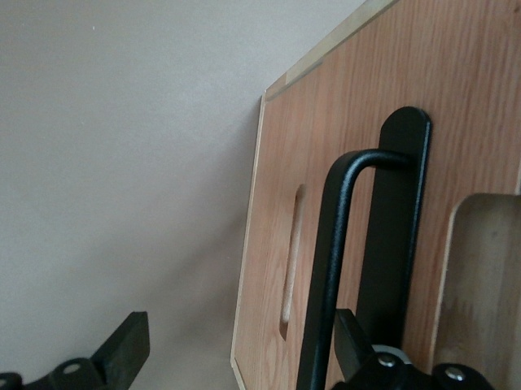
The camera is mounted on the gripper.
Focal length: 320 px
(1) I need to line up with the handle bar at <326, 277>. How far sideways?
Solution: That's 3.8 cm to the right.
